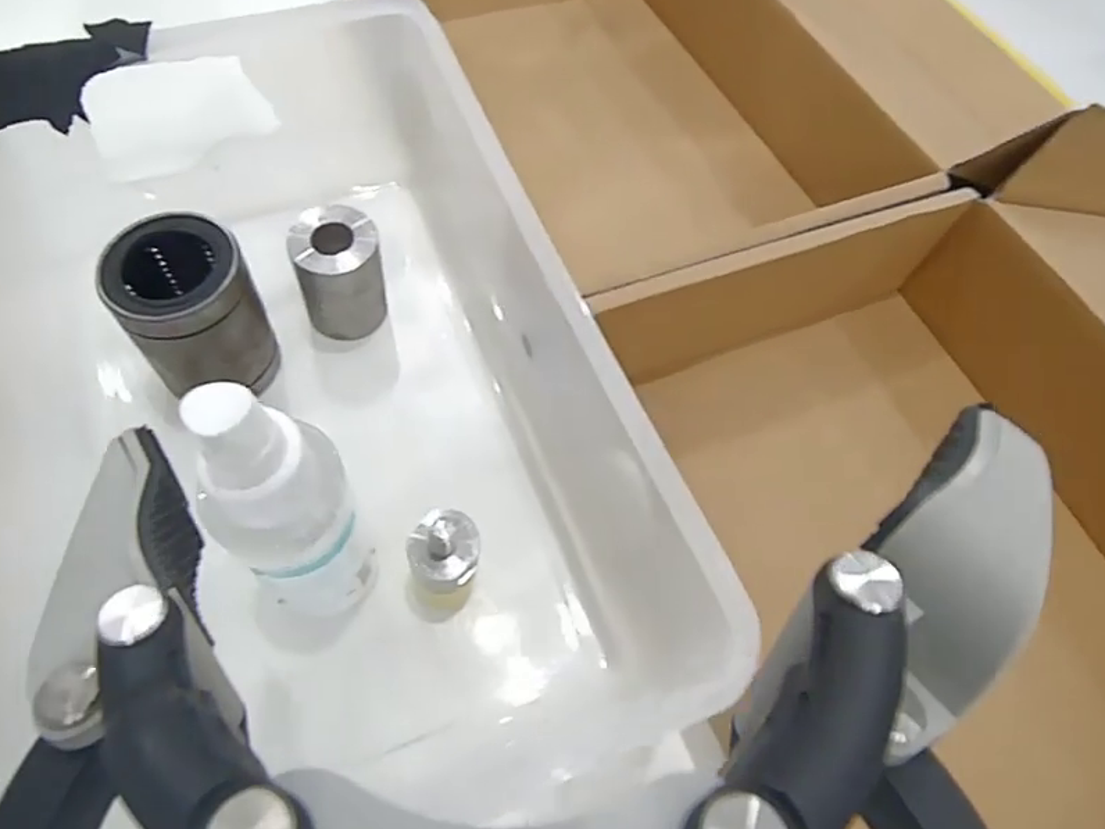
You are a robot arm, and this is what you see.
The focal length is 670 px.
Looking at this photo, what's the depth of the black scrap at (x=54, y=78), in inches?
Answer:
10.0in
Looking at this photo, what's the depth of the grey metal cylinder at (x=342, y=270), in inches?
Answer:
10.7in
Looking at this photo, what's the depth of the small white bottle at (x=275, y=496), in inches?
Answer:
6.5in
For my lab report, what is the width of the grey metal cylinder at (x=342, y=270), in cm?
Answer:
3.5cm
